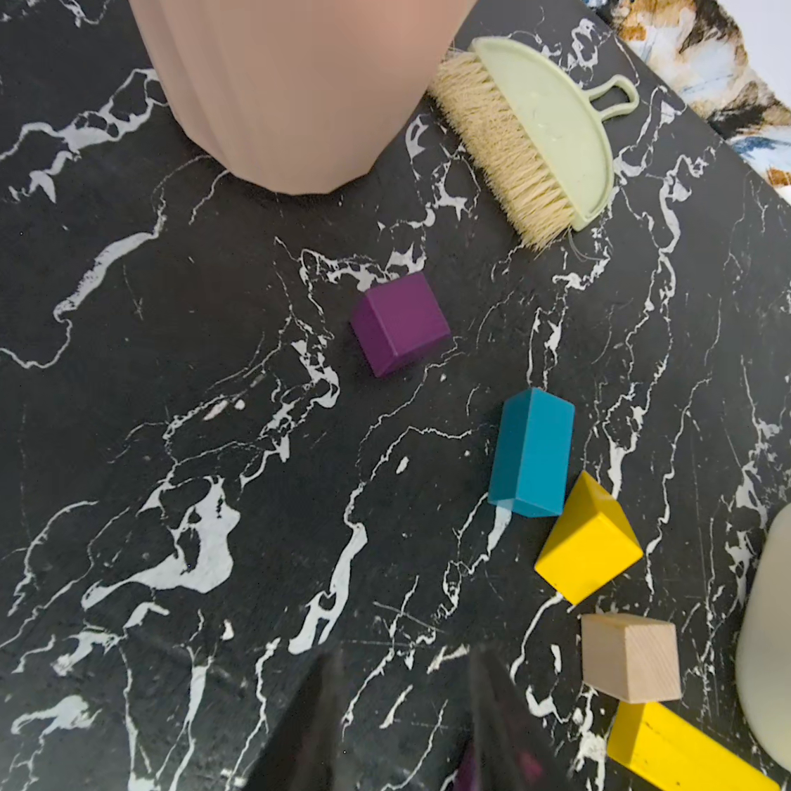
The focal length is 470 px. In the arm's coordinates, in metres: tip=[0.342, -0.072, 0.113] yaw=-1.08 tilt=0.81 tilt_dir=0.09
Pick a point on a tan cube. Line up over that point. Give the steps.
Tan cube: pixel (628, 648)
Where the gripper would land: (312, 613)
Gap right in the image ≈ 0.128 m
Gap up in the image ≈ -0.016 m
Image right, in the arm's axes = (cos(yaw), sin(yaw)) = (cos(-1.08), sin(-1.08)) = (0.471, -0.882)
Image up, in the arm's axes = (-sin(yaw), cos(yaw)) = (0.882, 0.471)
Move = gap right × image right + gap up × image up = 0.128 × (0.471, -0.882) + (-0.016) × (0.882, 0.471) = (0.046, -0.120) m
Target = tip + move = (0.342, -0.072) + (0.046, -0.120) = (0.388, -0.192) m
Length of the move = √(0.046² + (-0.120)²) = 0.129 m
Lined up before the move (within 0.02 m)? 0.129 ≥ 0.02, so no
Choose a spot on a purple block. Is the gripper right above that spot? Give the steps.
Purple block: pixel (399, 320)
Where the gripper would land: (312, 613)
Gap right in the image ≈ 0.025 m
Gap up in the image ≈ 0.108 m
Image right, in the arm's axes = (cos(yaw), sin(yaw)) = (cos(-1.08), sin(-1.08)) = (0.471, -0.882)
Image up, in the arm's axes = (-sin(yaw), cos(yaw)) = (0.882, 0.471)
Move = gap right × image right + gap up × image up = 0.025 × (0.471, -0.882) + 0.108 × (0.882, 0.471) = (0.107, 0.029) m
Target = tip + move = (0.342, -0.072) + (0.107, 0.029) = (0.449, -0.043) m
Length of the move = √(0.107² + 0.029²) = 0.111 m
Lined up (within 0.02 m)? 0.111 ≥ 0.02, so no
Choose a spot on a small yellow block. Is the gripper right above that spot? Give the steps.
Small yellow block: pixel (666, 751)
Where the gripper would land: (312, 613)
Gap right in the image ≈ 0.158 m
Gap up in the image ≈ -0.059 m
Image right, in the arm's axes = (cos(yaw), sin(yaw)) = (cos(-1.08), sin(-1.08)) = (0.471, -0.882)
Image up, in the arm's axes = (-sin(yaw), cos(yaw)) = (0.882, 0.471)
Move = gap right × image right + gap up × image up = 0.158 × (0.471, -0.882) + (-0.059) × (0.882, 0.471) = (0.022, -0.167) m
Target = tip + move = (0.342, -0.072) + (0.022, -0.167) = (0.364, -0.239) m
Length of the move = √(0.022² + (-0.167)²) = 0.168 m
Lined up (within 0.02 m)? 0.168 ≥ 0.02, so no
